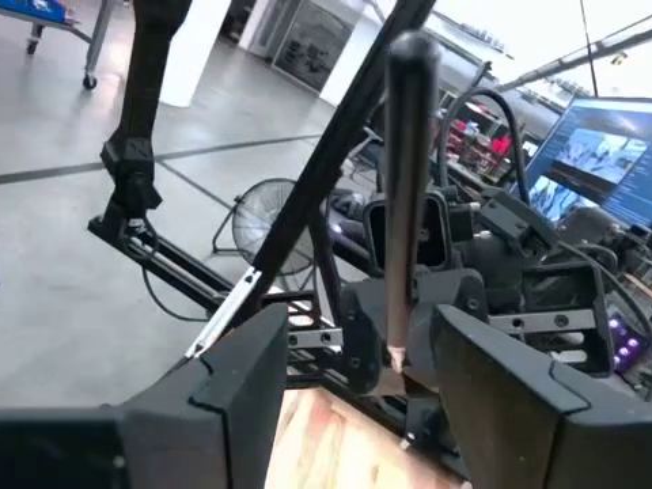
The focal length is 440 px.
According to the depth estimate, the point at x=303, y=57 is 6.85 meters from the camera.
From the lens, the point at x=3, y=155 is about 2.45 meters away.
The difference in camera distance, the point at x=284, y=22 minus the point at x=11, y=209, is 4.64 meters.
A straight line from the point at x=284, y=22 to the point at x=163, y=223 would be 5.22 meters long.
